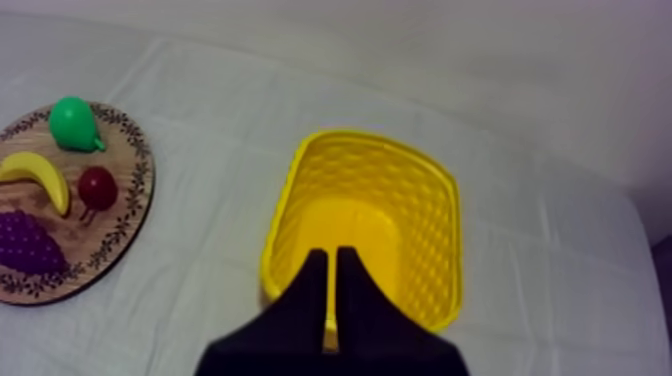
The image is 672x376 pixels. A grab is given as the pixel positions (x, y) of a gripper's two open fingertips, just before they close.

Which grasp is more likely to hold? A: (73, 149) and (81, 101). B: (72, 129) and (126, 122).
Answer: A

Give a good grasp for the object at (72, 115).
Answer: [[46, 128], [100, 122]]

